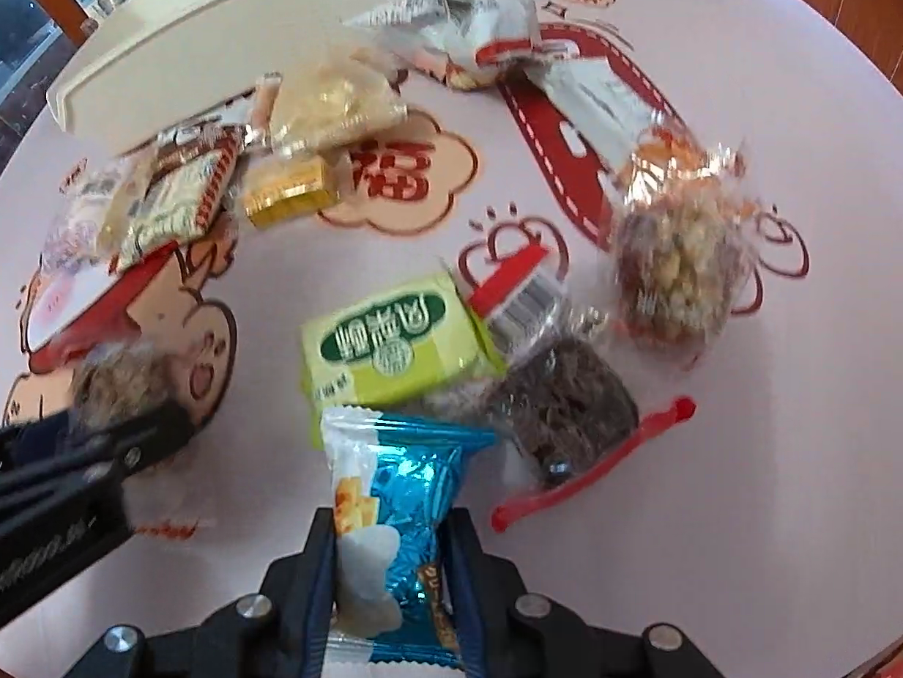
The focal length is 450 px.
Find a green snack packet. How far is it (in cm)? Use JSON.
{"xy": [398, 344], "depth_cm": 14.7}
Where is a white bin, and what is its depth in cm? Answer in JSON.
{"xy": [122, 86], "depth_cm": 20.6}
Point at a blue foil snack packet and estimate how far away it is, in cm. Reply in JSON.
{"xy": [398, 470], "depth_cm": 10.9}
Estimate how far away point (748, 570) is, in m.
0.112
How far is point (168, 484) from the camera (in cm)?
17.0
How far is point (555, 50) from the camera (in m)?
0.201
